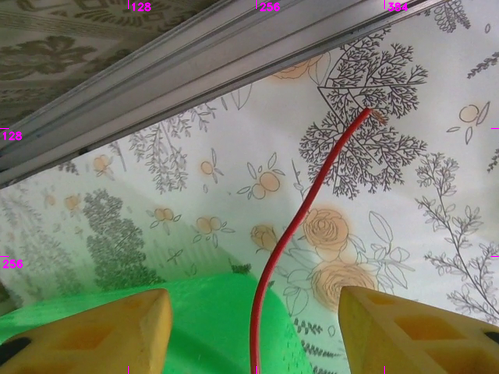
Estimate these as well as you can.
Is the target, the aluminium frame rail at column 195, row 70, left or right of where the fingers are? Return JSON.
{"estimate": "left"}
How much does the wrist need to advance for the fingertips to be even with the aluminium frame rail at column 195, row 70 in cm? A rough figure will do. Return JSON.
{"estimate_cm": 13}
